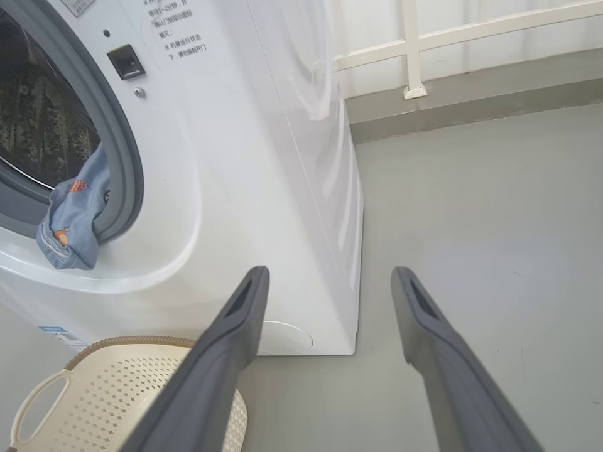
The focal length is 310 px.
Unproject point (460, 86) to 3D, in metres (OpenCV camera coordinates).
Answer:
(0.462, -0.403, 0.848)

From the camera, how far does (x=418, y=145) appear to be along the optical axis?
2.692 feet

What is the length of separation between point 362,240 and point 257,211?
0.375 m

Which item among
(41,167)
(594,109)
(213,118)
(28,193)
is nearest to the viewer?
(213,118)

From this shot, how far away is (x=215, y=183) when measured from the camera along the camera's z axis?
265 millimetres

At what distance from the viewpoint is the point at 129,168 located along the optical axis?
0.293 metres

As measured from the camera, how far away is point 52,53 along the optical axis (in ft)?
0.745

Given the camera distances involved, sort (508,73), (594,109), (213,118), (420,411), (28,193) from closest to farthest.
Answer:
(213,118) → (420,411) → (28,193) → (594,109) → (508,73)

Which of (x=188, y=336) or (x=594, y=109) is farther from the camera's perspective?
(x=594, y=109)

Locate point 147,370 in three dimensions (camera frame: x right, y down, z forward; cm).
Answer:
(-23.7, 22.4, 48.4)

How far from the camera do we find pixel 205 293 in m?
0.380

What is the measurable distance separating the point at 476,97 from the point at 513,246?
48.6 centimetres

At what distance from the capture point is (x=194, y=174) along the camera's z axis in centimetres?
26.8

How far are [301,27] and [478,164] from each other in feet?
1.800

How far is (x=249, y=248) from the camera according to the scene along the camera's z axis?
12.24 inches

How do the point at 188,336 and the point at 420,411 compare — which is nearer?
the point at 420,411

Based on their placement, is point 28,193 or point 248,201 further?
point 28,193

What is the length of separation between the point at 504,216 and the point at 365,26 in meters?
0.611

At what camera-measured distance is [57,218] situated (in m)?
0.371

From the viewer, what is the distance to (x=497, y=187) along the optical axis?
0.610 meters

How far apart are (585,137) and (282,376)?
0.823 meters

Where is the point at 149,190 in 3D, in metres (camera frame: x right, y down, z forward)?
(-0.149, -0.035, 0.310)

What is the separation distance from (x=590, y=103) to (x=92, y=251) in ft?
3.651
